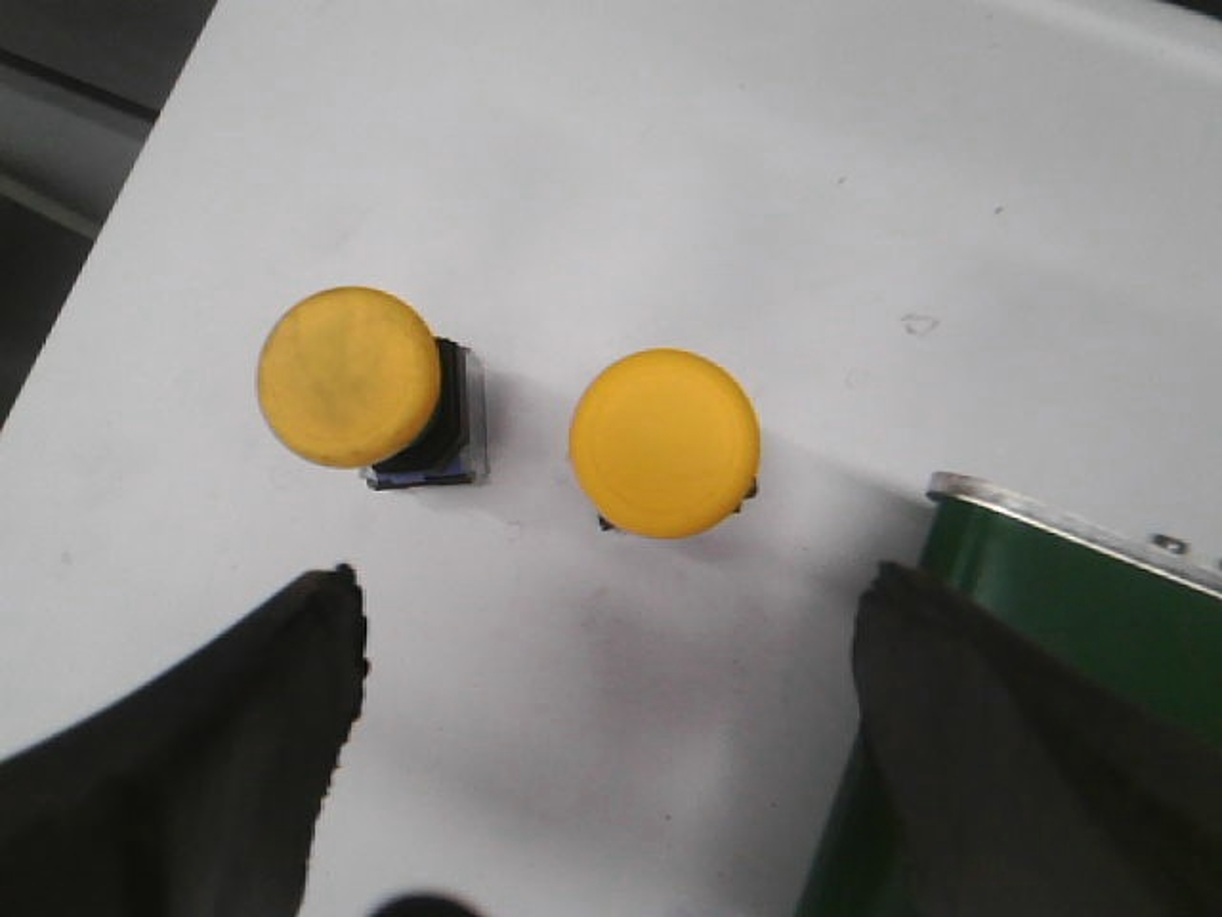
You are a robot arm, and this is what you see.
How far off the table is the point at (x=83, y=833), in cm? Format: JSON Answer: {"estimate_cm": 19.5}
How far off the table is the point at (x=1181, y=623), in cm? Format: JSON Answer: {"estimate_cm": 6.9}
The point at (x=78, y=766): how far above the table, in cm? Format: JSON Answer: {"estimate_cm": 18.9}
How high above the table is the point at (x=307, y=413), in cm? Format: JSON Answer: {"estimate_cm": 7.5}
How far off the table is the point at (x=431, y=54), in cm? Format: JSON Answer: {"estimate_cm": 0.0}
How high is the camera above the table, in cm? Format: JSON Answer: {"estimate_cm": 26.0}
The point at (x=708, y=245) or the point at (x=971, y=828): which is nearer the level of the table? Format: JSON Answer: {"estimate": "point at (x=708, y=245)"}
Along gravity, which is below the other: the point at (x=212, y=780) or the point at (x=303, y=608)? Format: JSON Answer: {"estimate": "point at (x=303, y=608)"}
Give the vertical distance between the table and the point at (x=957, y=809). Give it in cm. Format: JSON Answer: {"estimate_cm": 15.9}
